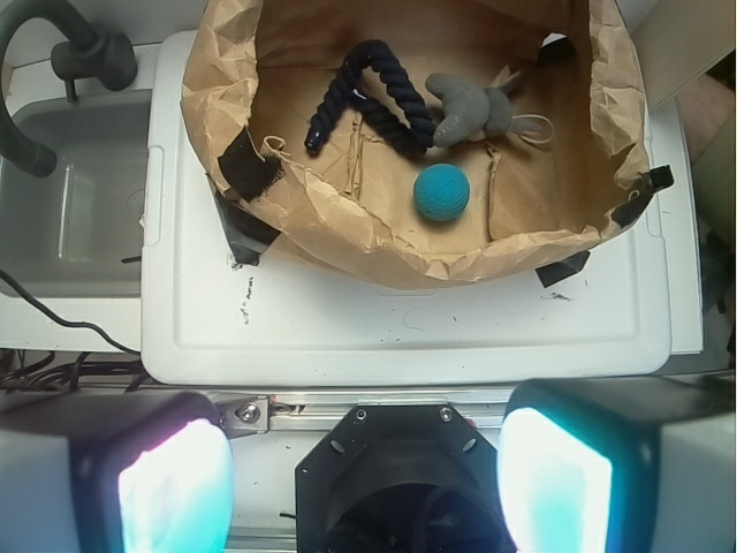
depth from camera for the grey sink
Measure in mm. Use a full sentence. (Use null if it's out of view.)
The camera sees the grey sink at a depth of 313 mm.
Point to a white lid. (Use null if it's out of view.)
column 403, row 327
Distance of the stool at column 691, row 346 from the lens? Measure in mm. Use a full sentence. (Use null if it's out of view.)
null
